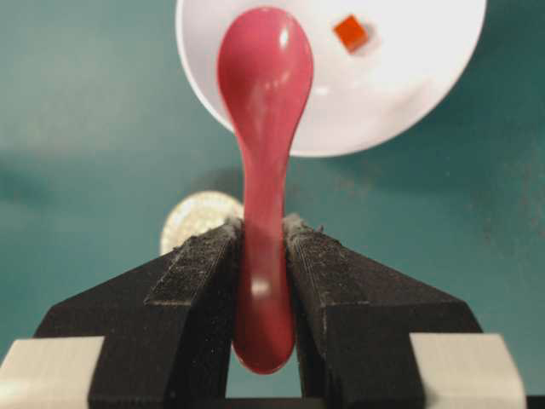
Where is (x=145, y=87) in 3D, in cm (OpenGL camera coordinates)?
(-8.4, 8.5, -37.7)

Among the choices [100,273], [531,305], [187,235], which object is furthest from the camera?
[100,273]

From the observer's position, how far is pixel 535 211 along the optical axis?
30.8cm

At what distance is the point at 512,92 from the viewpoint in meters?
0.32

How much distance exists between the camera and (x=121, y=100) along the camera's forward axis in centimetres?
38.2

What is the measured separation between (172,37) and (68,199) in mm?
134

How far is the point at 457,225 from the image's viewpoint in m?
0.32

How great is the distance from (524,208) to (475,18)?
0.368ft

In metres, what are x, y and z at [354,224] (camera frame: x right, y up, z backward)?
(0.052, -0.008, -0.335)

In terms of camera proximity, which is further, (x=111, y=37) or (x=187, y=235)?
(x=111, y=37)

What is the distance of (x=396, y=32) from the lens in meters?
0.32

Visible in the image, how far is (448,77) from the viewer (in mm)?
264

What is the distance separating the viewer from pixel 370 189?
0.33 meters

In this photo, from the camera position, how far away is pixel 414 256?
324mm

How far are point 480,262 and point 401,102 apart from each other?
0.10 meters

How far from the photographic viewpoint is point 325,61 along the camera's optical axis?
33.6cm

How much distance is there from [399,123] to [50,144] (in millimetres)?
252

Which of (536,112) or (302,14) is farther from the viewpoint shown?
(302,14)

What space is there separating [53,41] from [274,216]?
0.31 m

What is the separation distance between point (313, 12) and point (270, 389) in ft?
0.77

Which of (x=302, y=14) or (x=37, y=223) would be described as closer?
(x=302, y=14)

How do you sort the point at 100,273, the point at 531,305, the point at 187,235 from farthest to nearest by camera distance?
the point at 100,273
the point at 187,235
the point at 531,305

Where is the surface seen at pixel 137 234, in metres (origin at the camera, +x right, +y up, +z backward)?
(-0.088, -0.015, -0.372)
